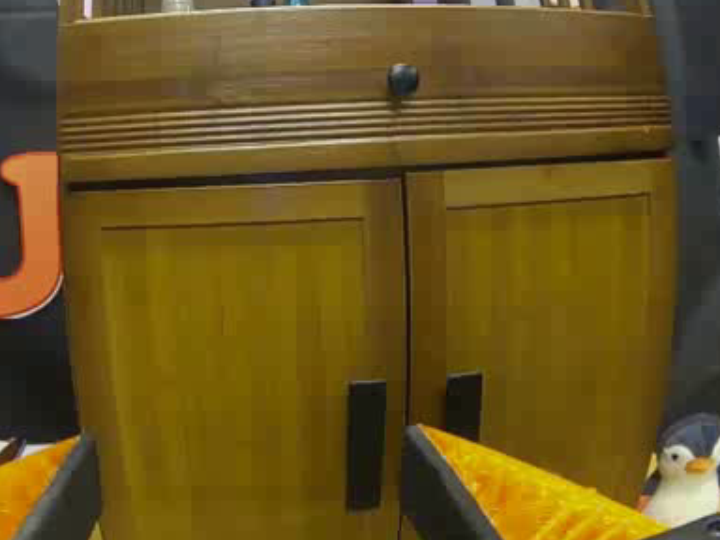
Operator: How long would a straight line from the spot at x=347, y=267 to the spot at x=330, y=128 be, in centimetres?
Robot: That's roughly 11.9 cm.
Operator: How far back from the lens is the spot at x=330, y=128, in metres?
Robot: About 0.434 m.
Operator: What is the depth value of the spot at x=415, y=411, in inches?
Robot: Close to 19.3 in.
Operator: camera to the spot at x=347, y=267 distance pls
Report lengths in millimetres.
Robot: About 455 mm.
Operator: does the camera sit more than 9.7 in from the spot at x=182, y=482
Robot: yep
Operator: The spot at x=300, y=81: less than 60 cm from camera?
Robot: yep
